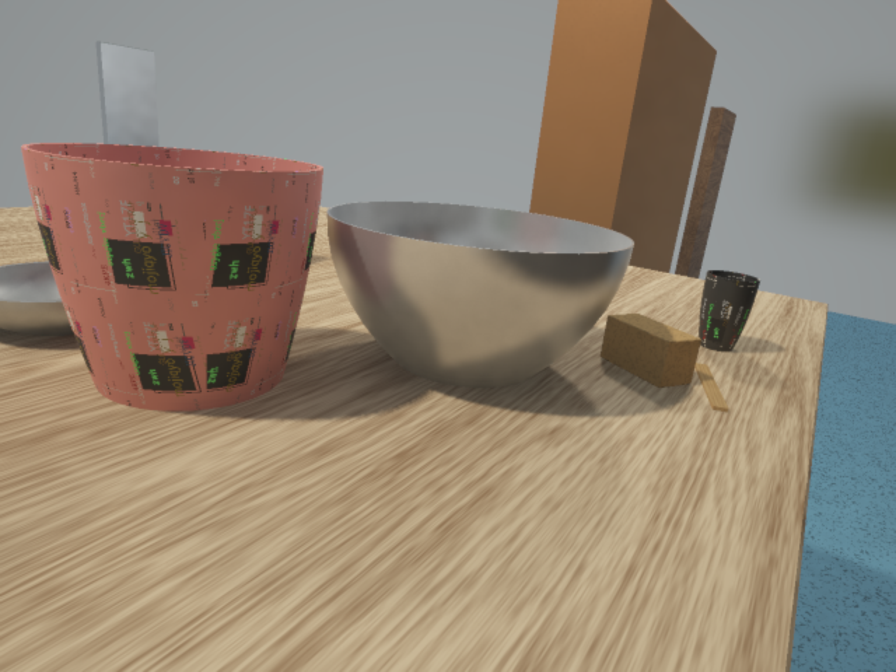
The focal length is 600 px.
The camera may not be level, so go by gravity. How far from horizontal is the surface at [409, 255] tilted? 87°.
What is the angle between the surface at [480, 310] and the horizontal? 71°.
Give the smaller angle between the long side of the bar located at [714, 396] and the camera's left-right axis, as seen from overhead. 76°.
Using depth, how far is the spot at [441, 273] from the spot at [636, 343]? 222 mm.
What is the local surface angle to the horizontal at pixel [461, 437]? 0°.
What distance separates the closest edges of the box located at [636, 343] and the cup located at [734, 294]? 93 mm.
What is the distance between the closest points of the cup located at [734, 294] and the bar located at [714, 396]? 61 mm.
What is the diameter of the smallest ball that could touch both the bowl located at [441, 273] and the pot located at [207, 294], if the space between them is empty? 10 mm.
